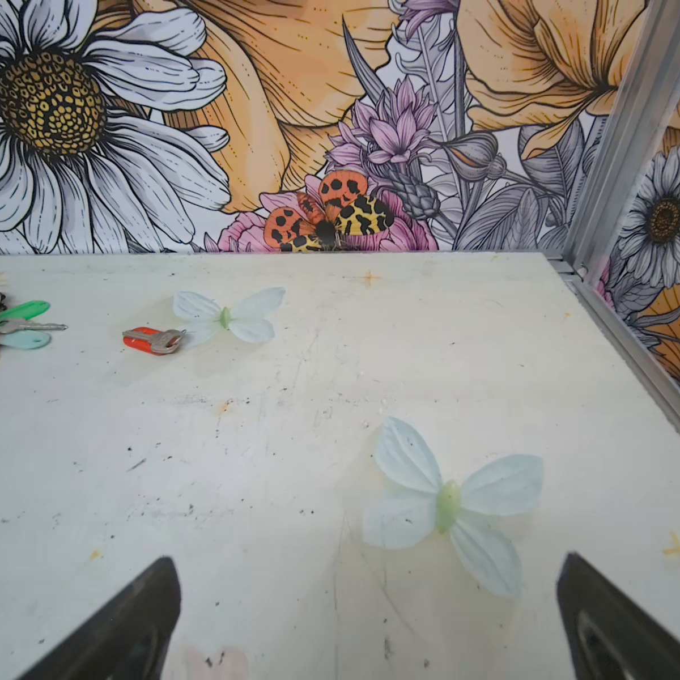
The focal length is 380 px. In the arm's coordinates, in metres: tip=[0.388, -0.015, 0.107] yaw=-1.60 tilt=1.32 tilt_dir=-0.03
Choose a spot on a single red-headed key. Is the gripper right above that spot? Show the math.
Single red-headed key: pixel (152, 340)
Spot straight below the gripper: below the picture
Gap right in the picture: about -0.171 m
Gap up in the picture: about 0.208 m
Picture right, in the arm's axes = (cos(yaw), sin(yaw)) = (cos(-1.60), sin(-1.60)) = (-0.029, -1.000)
Picture up, in the arm's axes = (-sin(yaw), cos(yaw)) = (1.000, -0.029)
Move = gap right * picture right + gap up * picture up = -0.171 * (-0.029, -1.000) + 0.208 * (1.000, -0.029) = (0.213, 0.165) m
New position = tip + move = (0.388, -0.015) + (0.213, 0.165) = (0.601, 0.150) m
Distance to move = sqrt(0.213^2 + 0.165^2) = 0.269 m
Lined up (within 0.02 m)? 0.269 >= 0.02, so no
